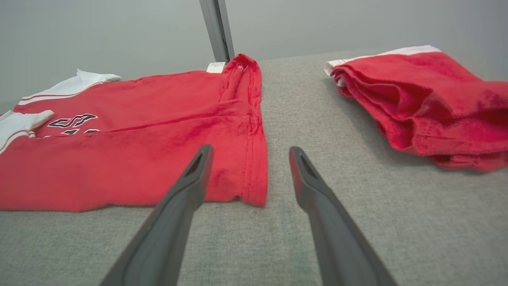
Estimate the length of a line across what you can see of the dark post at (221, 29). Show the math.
Physical span ≈ 6.3 cm
Opposite edges: (208, 32), (229, 28)
Span in pixels = √((229 - 208)² + (32 - 28)²) = 21 px
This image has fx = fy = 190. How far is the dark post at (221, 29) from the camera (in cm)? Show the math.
Depth = focal length × physical span / span in pixels = 190 × 6.3 / 21 = 57.0 cm
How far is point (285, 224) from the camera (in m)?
0.13
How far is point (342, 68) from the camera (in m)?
0.19
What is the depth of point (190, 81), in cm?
28.4
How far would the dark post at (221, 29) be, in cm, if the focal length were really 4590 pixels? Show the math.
Depth = focal length × physical span / span in pixels = 4590 × 6.3 / 21 = 1377.0 cm
